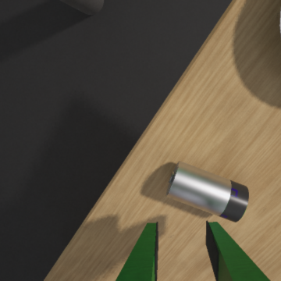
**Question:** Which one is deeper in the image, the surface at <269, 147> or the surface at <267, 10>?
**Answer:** surface at <269, 147>

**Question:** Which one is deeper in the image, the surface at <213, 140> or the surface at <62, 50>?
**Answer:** surface at <62, 50>

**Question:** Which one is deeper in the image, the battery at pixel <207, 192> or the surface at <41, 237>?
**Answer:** surface at <41, 237>

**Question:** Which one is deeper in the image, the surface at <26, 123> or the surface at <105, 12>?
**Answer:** surface at <26, 123>

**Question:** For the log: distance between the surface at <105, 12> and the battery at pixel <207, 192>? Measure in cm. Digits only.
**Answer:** 75.0

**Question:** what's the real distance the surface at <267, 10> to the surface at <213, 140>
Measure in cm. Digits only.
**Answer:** 8.4

